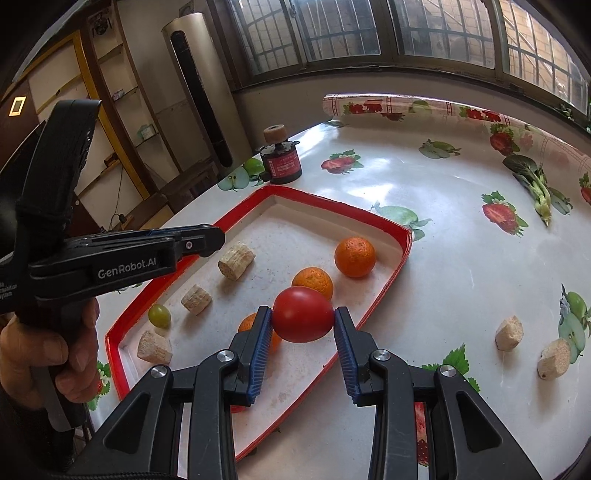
Query: quick one: x, y, z of the small chunk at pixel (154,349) from the camera in inches? axes x right, y down, z forward.
Result: (-5.3, 3.4, 6.4)
